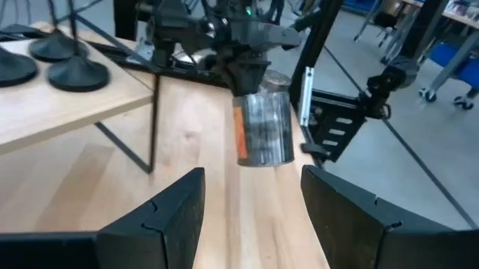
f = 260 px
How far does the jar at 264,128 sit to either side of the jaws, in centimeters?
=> Right: 3.3 centimeters
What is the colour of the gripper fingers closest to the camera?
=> The gripper fingers closest to the camera are black.
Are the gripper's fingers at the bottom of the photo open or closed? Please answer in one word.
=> Open
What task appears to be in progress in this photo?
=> A robotic arm appears to be holding a shiny cylindrical container above the wooden table, possibly to hand it over to the gripper in the foreground.
